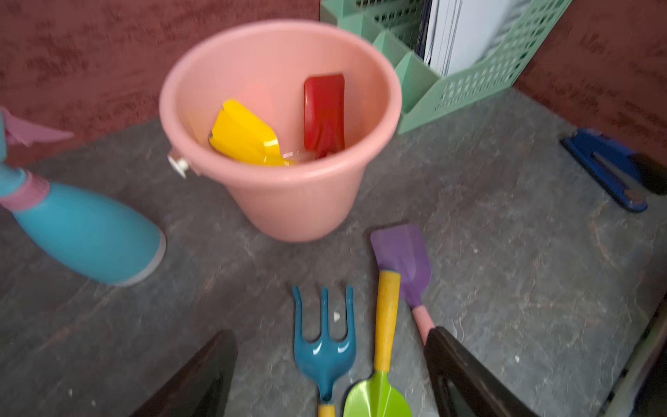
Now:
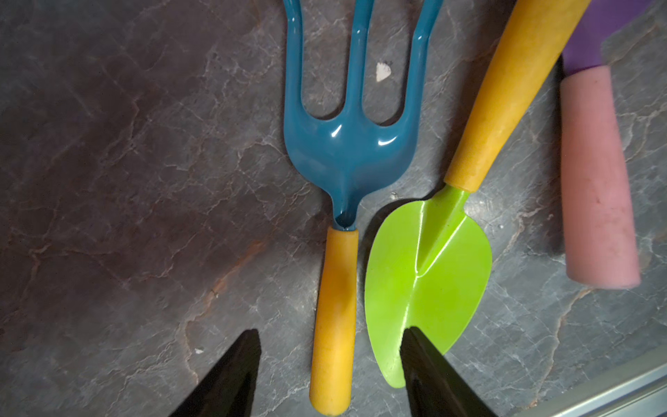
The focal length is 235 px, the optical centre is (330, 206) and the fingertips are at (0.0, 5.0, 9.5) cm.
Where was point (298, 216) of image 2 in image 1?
[302, 401]
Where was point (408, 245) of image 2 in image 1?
[363, 409]
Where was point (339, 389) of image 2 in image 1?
out of view
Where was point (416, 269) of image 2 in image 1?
out of view
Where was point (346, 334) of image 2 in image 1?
out of view
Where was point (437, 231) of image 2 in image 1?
[377, 398]
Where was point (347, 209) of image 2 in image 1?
[327, 392]
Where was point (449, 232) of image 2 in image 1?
[384, 398]
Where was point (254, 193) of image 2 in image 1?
[278, 389]
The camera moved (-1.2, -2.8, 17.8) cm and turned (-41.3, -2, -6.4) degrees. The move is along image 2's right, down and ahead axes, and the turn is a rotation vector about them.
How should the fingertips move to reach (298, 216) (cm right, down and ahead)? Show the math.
Same point in image 1: (302, 401)
Lens distortion: small, but non-square pixels can throw off triangulation
Depth ~ 13.8 cm
Right of the camera = (x - centre x) * depth / focal length = (298 - 330) * 13.8 / 235 = -1.9 cm
Down from the camera = (y - centre y) * depth / focal length = (216 - 206) * 13.8 / 235 = 0.6 cm
Offset = (right, down, depth) - fingertips = (-1.9, 0.6, 13.8) - (0.0, 5.0, 9.5) = (-1.9, -4.4, 4.3) cm
Would the fingertips close on that exact spot? no
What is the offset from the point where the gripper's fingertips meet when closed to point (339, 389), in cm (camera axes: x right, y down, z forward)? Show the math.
Same point in image 1: out of view, so can't triangulate
Depth ~ 13.5 cm
Right of the camera ~ 0.5 cm
Down from the camera ~ 9.8 cm
Offset = (right, down, depth) - fingertips = (0.5, 9.8, 13.5) - (0.0, 5.0, 9.5) = (0.5, 4.8, 4.0) cm
Would the fingertips close on that exact spot? no
